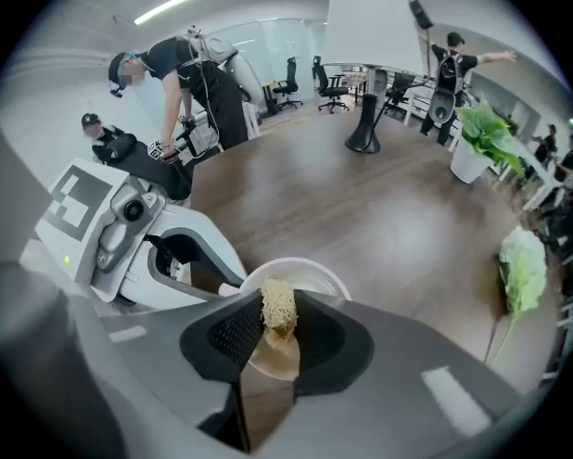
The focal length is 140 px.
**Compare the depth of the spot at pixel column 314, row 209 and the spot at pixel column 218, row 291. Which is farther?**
The spot at pixel column 314, row 209.

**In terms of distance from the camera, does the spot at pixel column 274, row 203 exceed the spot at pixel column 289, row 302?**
Yes.

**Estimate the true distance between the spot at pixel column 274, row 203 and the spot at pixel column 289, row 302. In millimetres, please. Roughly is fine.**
187 millimetres.

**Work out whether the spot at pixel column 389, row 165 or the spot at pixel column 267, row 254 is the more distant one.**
The spot at pixel column 389, row 165.

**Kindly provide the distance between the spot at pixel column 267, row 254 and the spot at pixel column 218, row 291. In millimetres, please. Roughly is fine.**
91 millimetres.

